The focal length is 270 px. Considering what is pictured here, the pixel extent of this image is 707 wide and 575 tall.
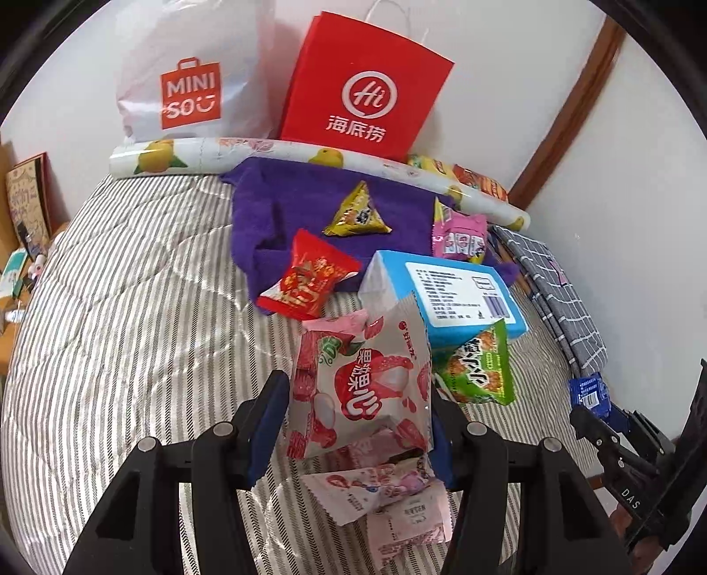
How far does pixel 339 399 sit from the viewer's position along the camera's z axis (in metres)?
0.10

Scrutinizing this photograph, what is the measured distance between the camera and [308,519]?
131 mm

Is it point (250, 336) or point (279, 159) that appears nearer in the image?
point (250, 336)

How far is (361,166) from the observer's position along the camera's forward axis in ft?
1.22

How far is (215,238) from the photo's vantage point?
0.828ft

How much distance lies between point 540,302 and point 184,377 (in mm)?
493

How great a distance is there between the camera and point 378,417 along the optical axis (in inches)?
3.86

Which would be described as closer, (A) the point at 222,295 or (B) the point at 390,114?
(A) the point at 222,295

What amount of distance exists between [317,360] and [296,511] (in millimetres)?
106

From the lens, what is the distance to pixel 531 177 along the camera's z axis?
59.9cm

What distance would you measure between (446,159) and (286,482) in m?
0.70

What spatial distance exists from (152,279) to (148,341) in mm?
65

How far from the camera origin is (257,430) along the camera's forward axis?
0.08 metres

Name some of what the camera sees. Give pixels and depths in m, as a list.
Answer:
- striped bed (133, 309): 0.175 m

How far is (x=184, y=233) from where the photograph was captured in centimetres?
24.2

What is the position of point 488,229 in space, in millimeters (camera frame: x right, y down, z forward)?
(276, -153, 470)

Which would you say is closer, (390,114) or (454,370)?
(454,370)

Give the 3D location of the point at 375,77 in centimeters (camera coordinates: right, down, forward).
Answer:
(4.0, -33.9, 29.4)
